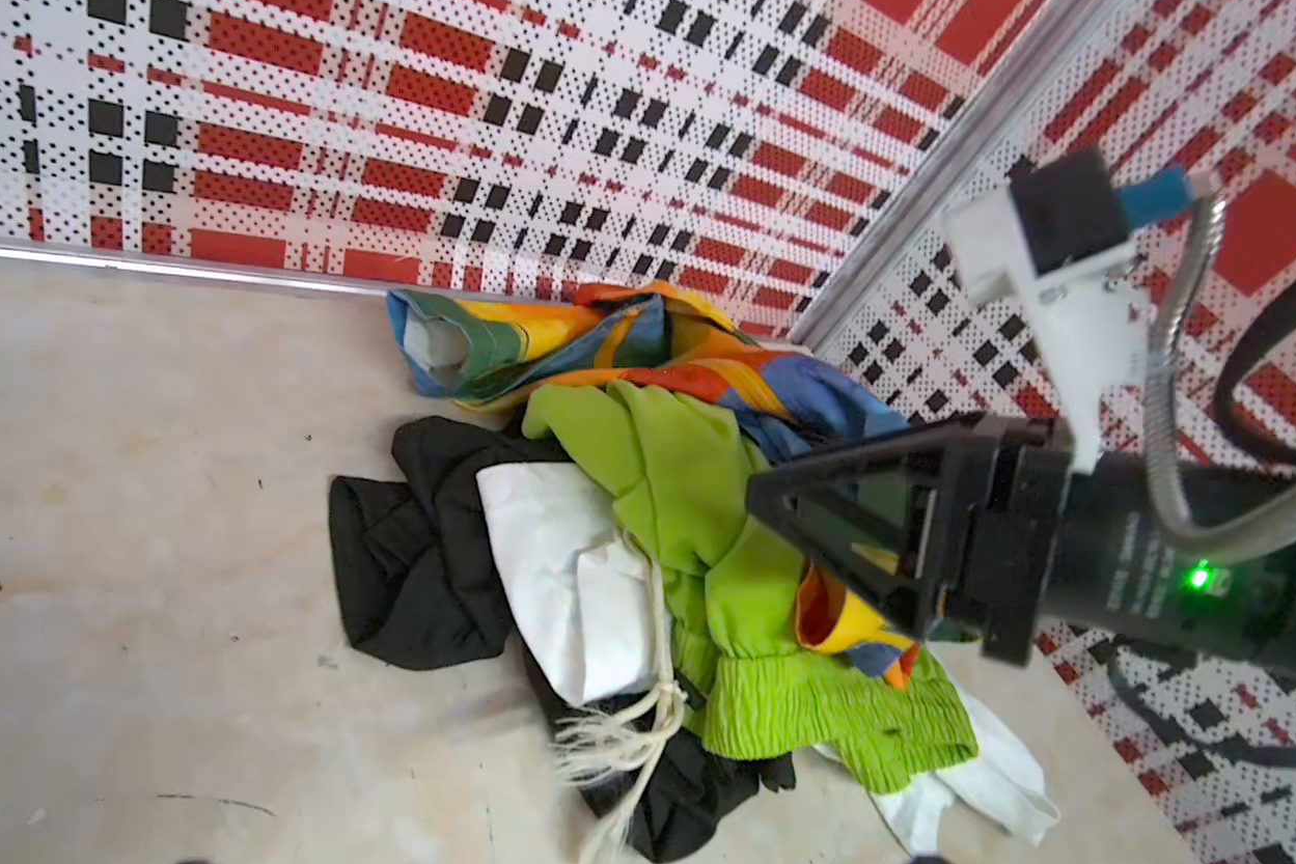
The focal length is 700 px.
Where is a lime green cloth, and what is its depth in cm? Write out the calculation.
Position in the image: (659, 446)
Opposite edges: (560, 386), (893, 791)
Size in the image = sqrt((893 - 560)**2 + (791 - 386)**2) = 524 px
Physical size ~ 30.2 cm
Depth = focal length * physical size / size in the image = 700 * 30.2 / 524 = 40.3 cm
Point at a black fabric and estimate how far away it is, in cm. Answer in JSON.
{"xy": [700, 783], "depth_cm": 37.8}
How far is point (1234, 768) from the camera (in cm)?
61.1
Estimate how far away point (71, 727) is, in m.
0.29
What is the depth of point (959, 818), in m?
0.49
